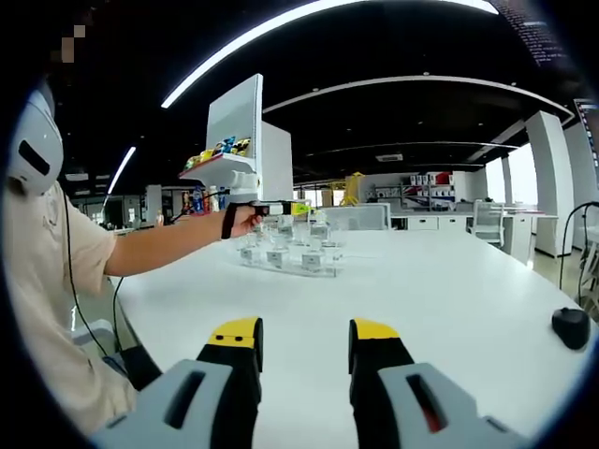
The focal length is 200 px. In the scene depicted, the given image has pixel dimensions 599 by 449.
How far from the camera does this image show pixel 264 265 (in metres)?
0.540

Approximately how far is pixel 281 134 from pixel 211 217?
371.9 cm

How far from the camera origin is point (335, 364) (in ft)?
0.570

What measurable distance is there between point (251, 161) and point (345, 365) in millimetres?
1356

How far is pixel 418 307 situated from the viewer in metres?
0.263

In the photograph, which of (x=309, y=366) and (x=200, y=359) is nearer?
(x=200, y=359)

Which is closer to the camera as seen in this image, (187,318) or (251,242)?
(187,318)

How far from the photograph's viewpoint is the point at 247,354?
69 mm

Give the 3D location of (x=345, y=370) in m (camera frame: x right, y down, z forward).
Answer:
(0.041, 0.151, 0.161)

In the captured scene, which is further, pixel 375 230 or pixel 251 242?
pixel 375 230

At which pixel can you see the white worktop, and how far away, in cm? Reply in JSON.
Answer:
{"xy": [450, 290], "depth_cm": 28.9}

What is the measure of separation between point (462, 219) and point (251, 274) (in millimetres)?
2454

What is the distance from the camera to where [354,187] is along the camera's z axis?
267.4cm

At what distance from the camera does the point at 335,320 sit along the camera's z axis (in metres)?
0.266

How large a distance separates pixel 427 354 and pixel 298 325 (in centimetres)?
18.1

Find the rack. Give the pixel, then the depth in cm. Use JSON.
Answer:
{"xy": [286, 253], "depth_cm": 51.7}

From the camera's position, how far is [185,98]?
220.9 cm

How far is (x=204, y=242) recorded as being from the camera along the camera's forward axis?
399 millimetres

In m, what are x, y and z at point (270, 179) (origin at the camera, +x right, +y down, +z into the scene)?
(-0.643, -0.823, 3.394)

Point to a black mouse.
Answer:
(570, 327)
